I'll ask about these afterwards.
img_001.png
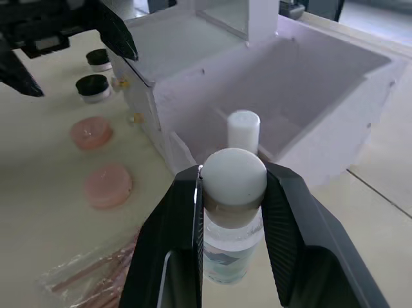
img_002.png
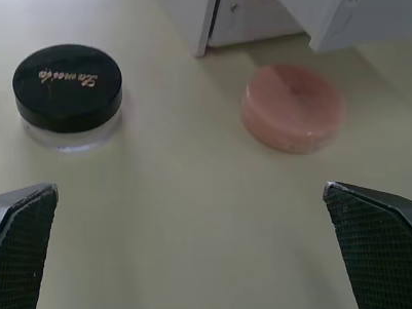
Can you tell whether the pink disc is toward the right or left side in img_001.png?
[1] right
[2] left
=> [2]
